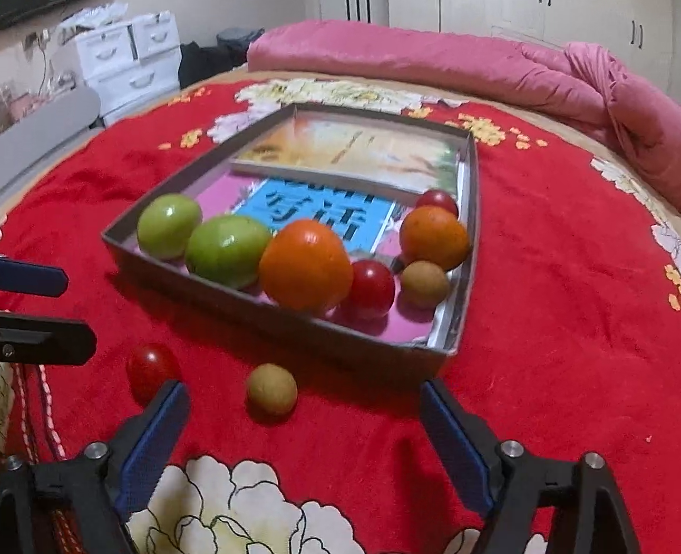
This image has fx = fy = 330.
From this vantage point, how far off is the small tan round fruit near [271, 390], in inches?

5.2

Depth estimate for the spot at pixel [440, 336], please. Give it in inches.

6.2

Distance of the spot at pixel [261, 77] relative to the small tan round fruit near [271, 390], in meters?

0.774

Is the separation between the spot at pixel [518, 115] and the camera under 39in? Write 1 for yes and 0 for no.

1

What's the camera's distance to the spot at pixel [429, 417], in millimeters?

102

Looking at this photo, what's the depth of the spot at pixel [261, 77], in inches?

26.2

